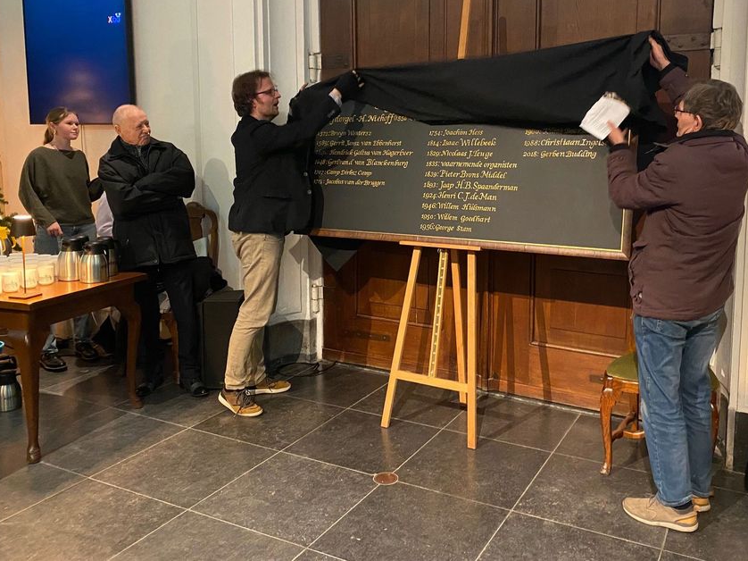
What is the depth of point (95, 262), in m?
3.494
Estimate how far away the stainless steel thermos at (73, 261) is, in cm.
349.5
